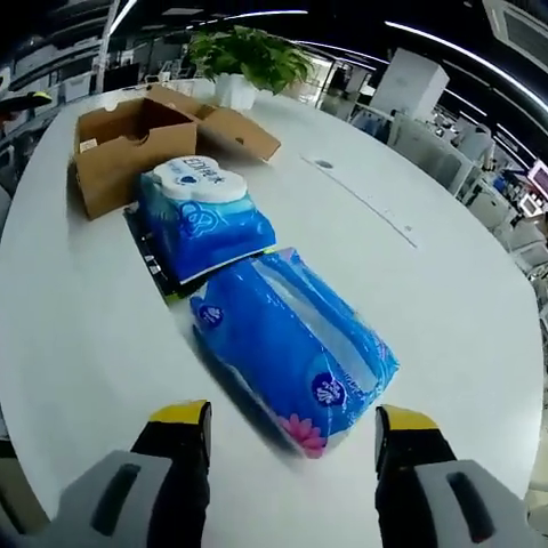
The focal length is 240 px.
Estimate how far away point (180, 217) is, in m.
0.162
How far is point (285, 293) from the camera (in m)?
0.147
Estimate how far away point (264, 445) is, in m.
0.143
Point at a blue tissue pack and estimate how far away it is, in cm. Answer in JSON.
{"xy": [272, 320], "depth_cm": 13.5}
